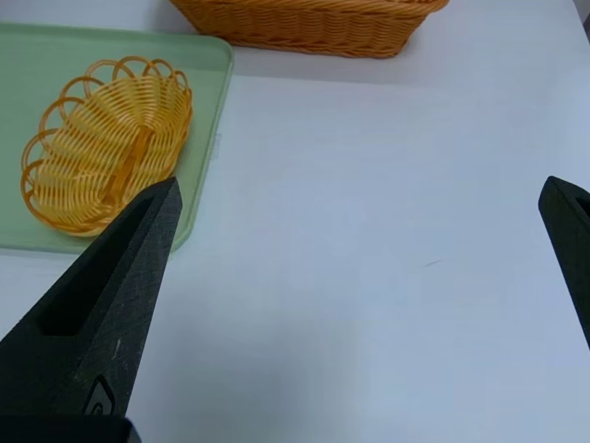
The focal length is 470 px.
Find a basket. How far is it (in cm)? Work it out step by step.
Pixel: (351, 25)
Edge pixels: (171, 2), (446, 2)
Size in pixels = 446 - 171 = 275 px
True size ~ 25.9 cm
Depth = focal length * true size / size in pixels = 470 * 25.9 / 275 = 44.3 cm
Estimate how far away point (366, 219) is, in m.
0.403
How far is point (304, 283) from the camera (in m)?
0.370
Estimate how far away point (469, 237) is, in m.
0.397
